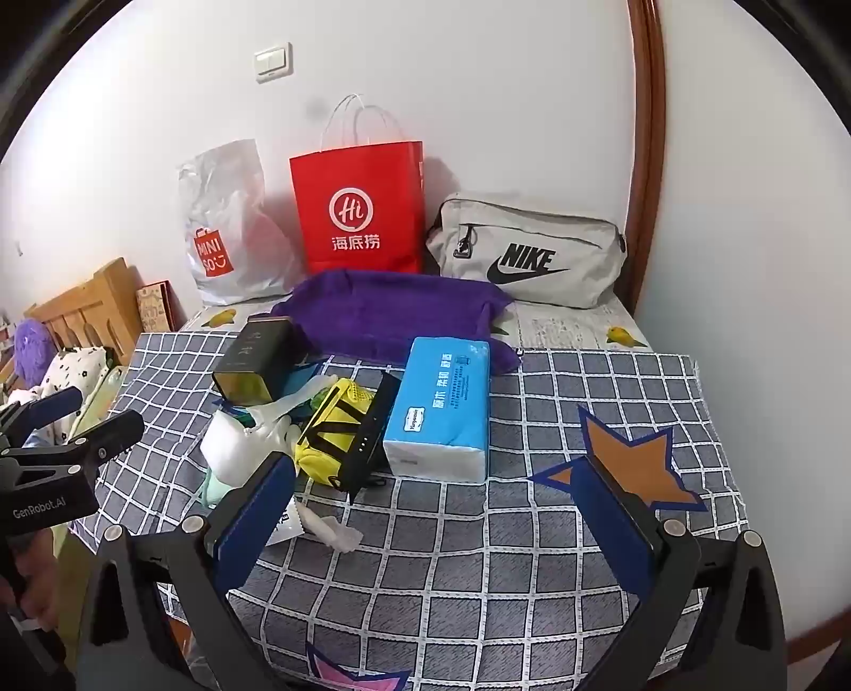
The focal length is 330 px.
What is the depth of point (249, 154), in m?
0.44
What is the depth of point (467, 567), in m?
0.21
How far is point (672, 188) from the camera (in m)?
0.47
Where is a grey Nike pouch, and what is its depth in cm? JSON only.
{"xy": [542, 253], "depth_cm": 51.9}
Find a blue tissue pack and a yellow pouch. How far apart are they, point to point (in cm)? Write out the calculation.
Blue tissue pack: pixel (435, 437), depth ≈ 26.9 cm
Yellow pouch: pixel (323, 445), depth ≈ 29.0 cm
Difference across the image ≈ 10.7 cm
Depth difference = 29.0 - 26.9 = 2.1 cm
Total distance = √(difference across the image² + depth difference²) = √(10.7² + 2.1²) = 10.9 cm
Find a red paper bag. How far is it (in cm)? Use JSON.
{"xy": [359, 197], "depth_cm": 51.8}
